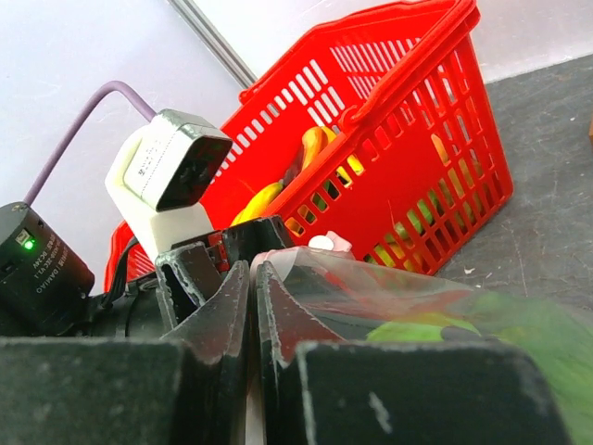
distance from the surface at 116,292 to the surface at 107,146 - 611mm
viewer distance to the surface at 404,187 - 399mm
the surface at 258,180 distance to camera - 620mm
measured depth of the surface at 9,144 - 643mm
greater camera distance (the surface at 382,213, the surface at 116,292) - the surface at 382,213
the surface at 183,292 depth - 167mm
